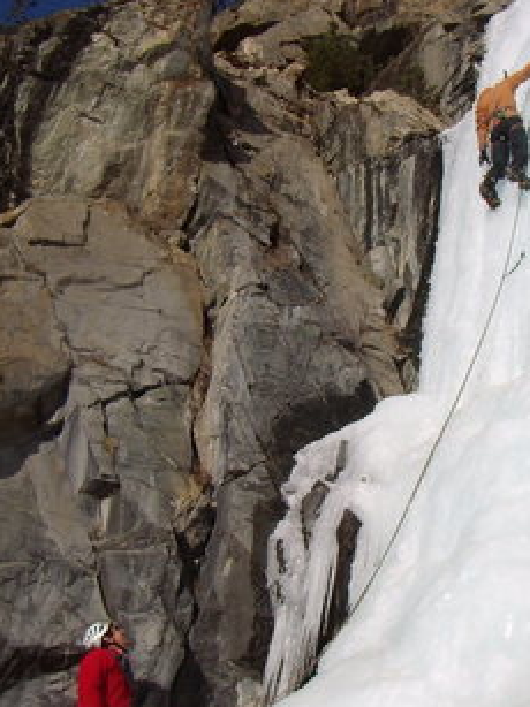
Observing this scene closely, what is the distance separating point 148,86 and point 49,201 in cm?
194

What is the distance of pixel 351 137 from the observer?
466 inches

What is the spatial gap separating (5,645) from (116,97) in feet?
20.1

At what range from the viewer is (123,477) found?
323 inches

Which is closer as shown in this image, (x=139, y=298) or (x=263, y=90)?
(x=139, y=298)

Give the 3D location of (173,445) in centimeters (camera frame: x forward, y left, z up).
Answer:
(851, 78, -79)

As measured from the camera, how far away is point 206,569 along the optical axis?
7.87 metres

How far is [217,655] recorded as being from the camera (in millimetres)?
7506

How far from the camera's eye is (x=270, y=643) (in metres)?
7.49

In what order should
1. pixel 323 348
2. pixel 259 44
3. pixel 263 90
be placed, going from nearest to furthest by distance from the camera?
1. pixel 323 348
2. pixel 263 90
3. pixel 259 44

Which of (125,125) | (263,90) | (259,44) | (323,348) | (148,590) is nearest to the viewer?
(148,590)

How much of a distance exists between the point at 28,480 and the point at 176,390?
4.95ft

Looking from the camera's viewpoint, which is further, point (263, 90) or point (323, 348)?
point (263, 90)

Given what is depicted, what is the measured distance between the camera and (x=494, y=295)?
27.8ft

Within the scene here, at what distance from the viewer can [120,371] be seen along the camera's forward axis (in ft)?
28.9

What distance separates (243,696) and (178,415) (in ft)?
8.25

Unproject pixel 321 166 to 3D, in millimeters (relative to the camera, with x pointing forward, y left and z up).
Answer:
(11882, -688, 2260)

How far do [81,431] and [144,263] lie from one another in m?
2.13

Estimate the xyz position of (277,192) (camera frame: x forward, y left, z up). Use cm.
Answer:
(1117, -15, 183)

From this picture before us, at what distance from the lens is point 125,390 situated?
28.5 feet

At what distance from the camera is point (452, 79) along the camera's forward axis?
12435mm

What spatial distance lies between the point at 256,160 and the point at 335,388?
369 cm
